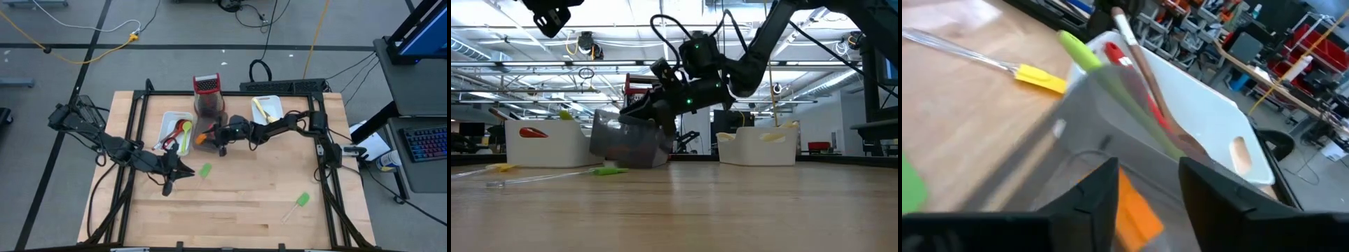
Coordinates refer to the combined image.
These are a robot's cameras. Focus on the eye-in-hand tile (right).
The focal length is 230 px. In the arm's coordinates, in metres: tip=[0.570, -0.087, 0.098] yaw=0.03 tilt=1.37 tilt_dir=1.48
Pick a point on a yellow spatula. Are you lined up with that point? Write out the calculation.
Yellow spatula: pixel (1042, 79)
Going straight down, the gripper lands at: (1077, 251)
Offset right in the picture ≈ -0.082 m
Offset up in the picture ≈ 0.168 m
Picture right, in the arm's axes = (cos(yaw), sin(yaw)) = (cos(0.03), sin(0.03)) = (1.000, 0.030)
Picture up, in the arm's axes = (-sin(yaw), cos(yaw)) = (-0.030, 1.000)
Move = offset right × picture right + offset up × picture up = -0.082 × (1.000, 0.030) + 0.168 × (-0.030, 1.000) = (-0.087, 0.166) m
New position = tip + move = (0.570, -0.087) + (-0.087, 0.166) = (0.483, 0.079) m
Length of the move = √((-0.087)² + 0.166²) = 0.187 m
Lined up (within 0.02 m)? 0.187 ≥ 0.02, so no
